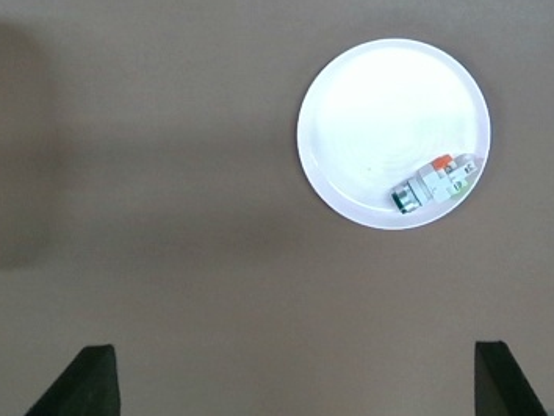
Query: Is the white plate located at column 365, row 122 over 0.4 m wide?
A) No
B) Yes
Result: A
Query: Toward which side of the image, left or right, must the white plate located at column 365, row 122 move to be horizontally centred?
A) left
B) right
Result: A
